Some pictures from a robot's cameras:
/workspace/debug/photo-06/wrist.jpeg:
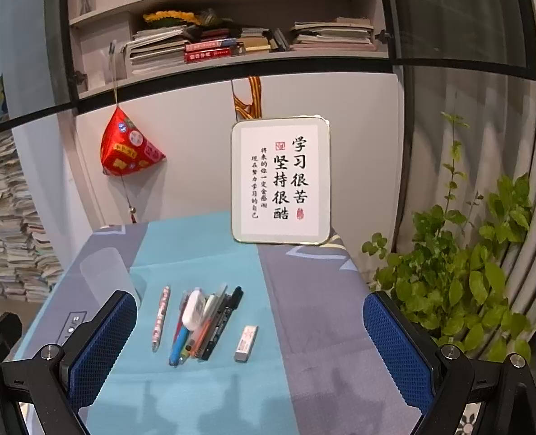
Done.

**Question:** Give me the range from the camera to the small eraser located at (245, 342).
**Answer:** 32.2 centimetres

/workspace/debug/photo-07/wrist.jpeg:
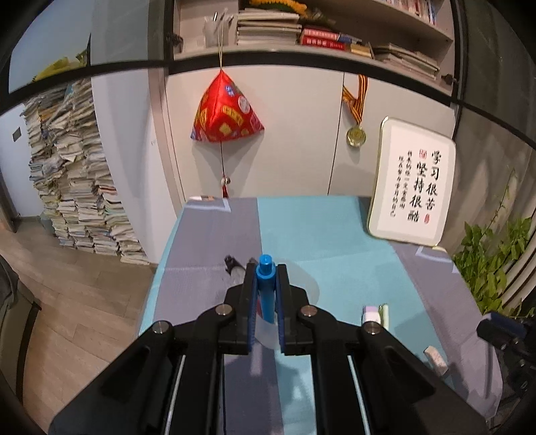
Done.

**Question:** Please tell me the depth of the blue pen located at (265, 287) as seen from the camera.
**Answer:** 11.4 centimetres

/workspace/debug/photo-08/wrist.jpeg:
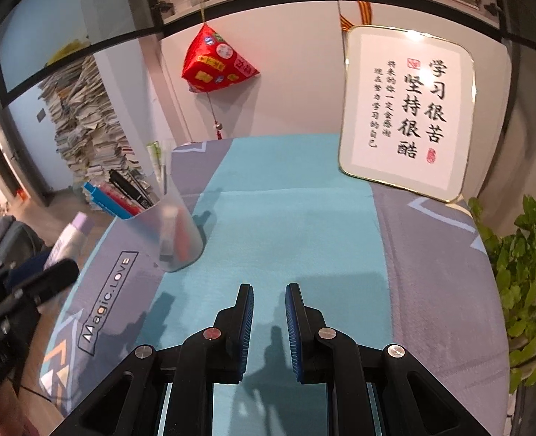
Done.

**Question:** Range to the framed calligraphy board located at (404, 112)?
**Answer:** 24.0 centimetres

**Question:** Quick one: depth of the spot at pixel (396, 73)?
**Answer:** 22.5 centimetres

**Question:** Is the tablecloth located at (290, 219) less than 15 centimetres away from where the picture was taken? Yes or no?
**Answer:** No

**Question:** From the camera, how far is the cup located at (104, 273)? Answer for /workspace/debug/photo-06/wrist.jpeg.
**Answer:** 33.1 centimetres

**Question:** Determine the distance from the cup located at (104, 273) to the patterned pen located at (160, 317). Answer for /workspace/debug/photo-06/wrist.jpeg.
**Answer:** 10.6 centimetres

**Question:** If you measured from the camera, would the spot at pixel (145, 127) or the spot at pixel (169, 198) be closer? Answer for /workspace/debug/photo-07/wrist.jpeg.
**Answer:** The spot at pixel (145, 127)

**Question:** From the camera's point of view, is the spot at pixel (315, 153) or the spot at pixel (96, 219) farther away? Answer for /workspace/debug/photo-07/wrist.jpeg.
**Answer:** The spot at pixel (96, 219)

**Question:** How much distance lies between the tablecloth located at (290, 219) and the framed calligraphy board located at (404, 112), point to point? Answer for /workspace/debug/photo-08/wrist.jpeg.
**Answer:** 21.5 centimetres

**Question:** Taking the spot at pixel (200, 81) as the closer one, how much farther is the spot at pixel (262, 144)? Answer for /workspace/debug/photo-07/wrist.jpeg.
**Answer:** 13.3 centimetres

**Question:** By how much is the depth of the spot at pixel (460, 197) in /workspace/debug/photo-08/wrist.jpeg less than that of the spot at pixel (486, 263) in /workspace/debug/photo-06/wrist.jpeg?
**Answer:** 21.2 centimetres

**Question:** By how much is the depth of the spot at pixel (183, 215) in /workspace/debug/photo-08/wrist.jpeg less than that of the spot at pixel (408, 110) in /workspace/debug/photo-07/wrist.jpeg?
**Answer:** 27.5 centimetres

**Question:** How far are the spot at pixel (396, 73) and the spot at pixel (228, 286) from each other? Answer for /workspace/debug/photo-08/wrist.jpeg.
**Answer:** 34.3 centimetres

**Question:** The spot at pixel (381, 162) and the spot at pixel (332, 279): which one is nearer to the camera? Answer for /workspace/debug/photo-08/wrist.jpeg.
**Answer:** The spot at pixel (332, 279)

